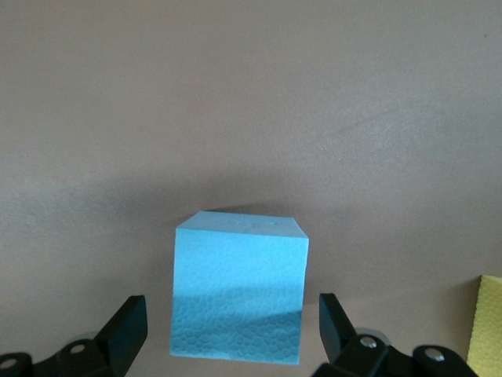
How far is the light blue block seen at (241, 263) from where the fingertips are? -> The light blue block seen at (241, 263) is 0.04 m away.
